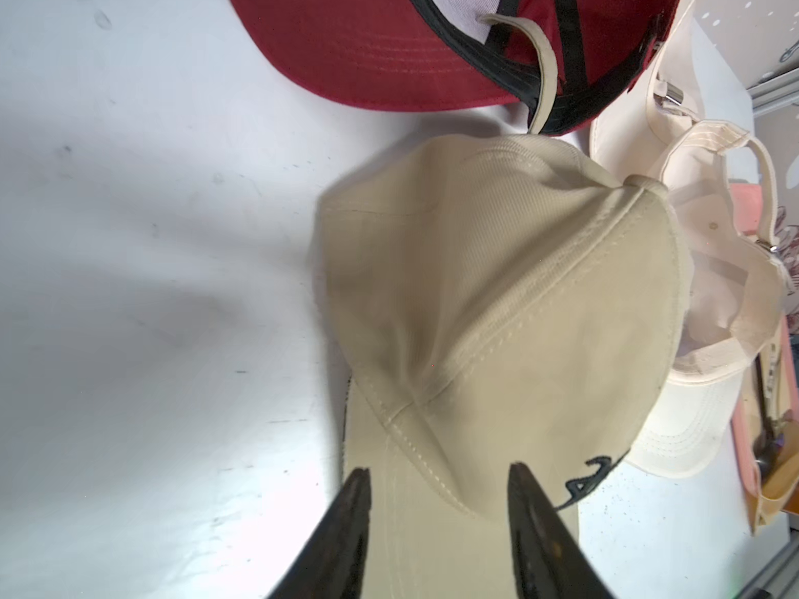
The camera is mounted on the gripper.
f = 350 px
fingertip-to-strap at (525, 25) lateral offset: 5.4 centimetres right
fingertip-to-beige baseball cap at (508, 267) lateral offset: 2.6 centimetres right
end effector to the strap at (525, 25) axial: 18.8 centimetres
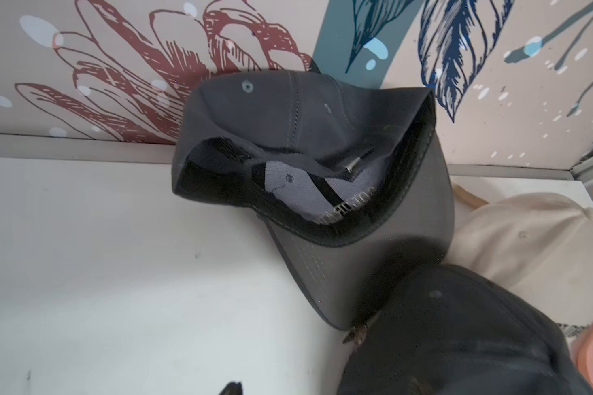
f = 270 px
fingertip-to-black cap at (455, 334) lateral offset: 8.0 centimetres right
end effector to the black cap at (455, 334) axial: 5.9 centimetres
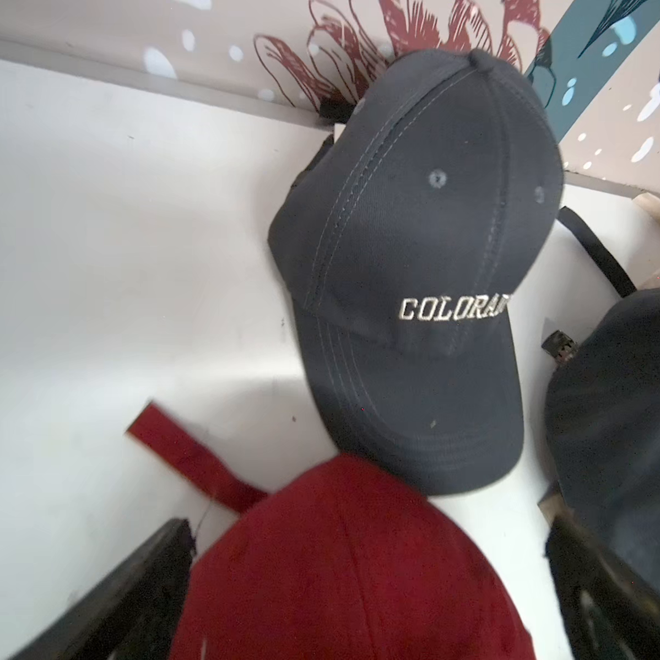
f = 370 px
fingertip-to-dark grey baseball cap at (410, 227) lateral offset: 2.1 centimetres right
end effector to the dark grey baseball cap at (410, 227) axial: 11.5 centimetres
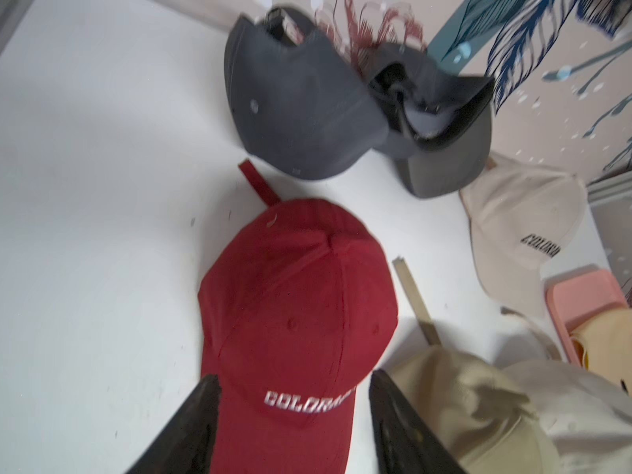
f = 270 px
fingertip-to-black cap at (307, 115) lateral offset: 1.4 centimetres right
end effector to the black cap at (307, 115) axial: 17.7 centimetres
